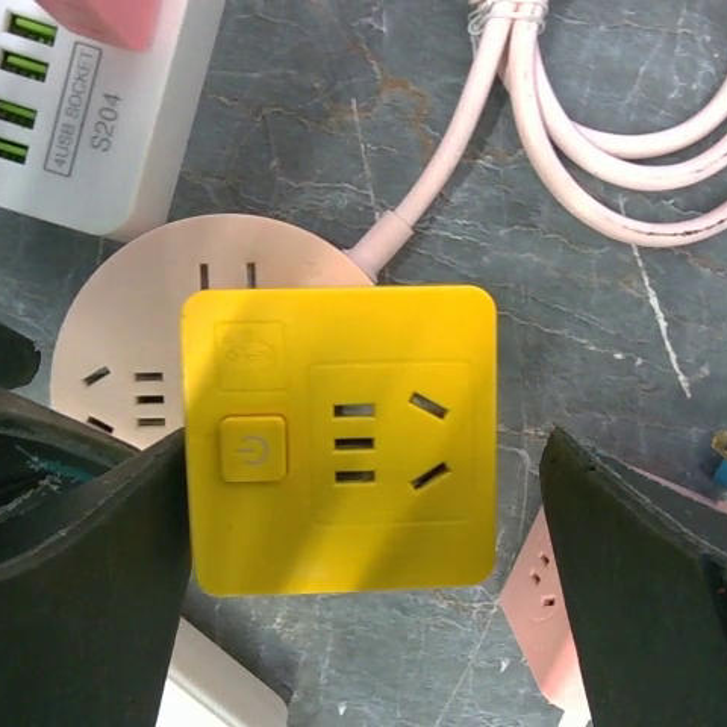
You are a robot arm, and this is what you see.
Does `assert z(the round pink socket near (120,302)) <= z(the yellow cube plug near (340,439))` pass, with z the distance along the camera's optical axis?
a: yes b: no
b: no
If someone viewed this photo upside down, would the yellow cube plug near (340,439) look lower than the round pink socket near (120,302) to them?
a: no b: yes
a: no
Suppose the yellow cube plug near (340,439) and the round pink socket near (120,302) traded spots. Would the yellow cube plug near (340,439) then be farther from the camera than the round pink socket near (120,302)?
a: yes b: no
a: yes
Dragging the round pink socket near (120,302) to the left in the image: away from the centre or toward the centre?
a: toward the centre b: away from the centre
b: away from the centre
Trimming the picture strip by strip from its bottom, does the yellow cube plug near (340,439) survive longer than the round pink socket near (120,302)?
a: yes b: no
b: no
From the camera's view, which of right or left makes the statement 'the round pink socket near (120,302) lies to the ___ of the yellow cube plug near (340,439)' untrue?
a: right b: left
a: right
